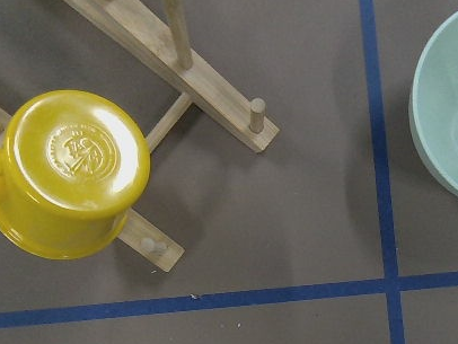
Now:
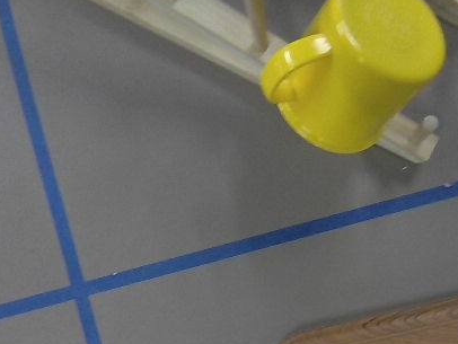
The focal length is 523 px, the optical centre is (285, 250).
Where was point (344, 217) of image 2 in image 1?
[81, 310]
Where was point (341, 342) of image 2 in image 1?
out of view
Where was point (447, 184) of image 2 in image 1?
[194, 295]
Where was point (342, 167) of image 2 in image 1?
[89, 258]
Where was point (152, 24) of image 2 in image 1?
out of view
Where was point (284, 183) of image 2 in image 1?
[24, 263]
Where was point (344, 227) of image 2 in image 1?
[78, 321]
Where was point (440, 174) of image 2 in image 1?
[189, 284]
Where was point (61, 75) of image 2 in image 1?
out of view
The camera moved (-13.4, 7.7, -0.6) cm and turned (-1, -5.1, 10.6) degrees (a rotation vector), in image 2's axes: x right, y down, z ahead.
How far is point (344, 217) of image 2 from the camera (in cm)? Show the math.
Same point in image 1: (81, 310)
Lens distortion: small
With the camera's turn undone = (81, 310) rotated by (1, 5.1, -10.6) degrees = (146, 330)
Shift in x = 146 - 344 = -198 px
Pixels from centre = 146 - 285 = -139 px
Depth = (focal length * move right - pixels from centre * move ahead) / shift = (523 * (-13.4) - (-139) * (-0.6)) / (-198) = (-7008.2 - 83.4) / (-198) = -7091.6 / (-198) = 35.8 cm
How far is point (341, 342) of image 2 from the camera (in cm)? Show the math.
Same point in image 1: out of view, so can't triangulate
Depth by eye ≈ 34.4 cm
